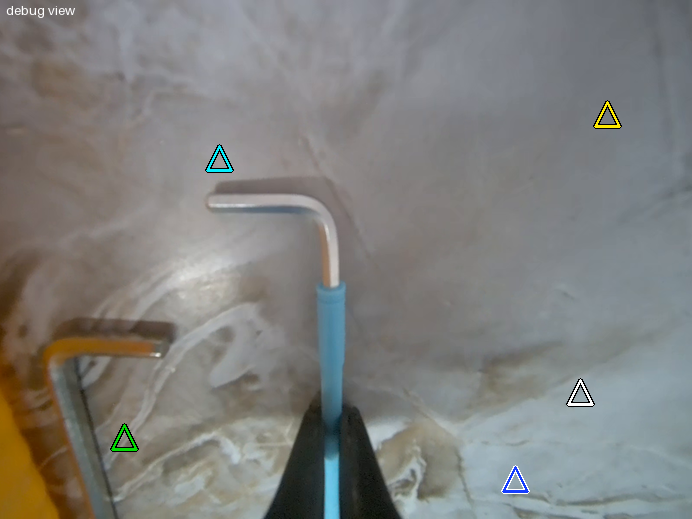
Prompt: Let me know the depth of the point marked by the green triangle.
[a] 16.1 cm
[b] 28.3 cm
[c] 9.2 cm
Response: c

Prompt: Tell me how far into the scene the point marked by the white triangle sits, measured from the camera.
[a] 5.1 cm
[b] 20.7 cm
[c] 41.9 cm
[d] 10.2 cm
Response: d

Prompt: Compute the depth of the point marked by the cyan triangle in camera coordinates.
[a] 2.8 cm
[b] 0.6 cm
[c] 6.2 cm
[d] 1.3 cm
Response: c

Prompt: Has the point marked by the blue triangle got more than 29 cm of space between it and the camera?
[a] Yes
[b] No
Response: b

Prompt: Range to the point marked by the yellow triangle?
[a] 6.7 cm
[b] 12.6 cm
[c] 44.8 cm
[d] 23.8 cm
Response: a

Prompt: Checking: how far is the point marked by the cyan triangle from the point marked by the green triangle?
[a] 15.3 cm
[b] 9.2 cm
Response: b

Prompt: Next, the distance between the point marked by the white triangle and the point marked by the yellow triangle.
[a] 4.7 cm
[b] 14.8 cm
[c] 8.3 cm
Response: c

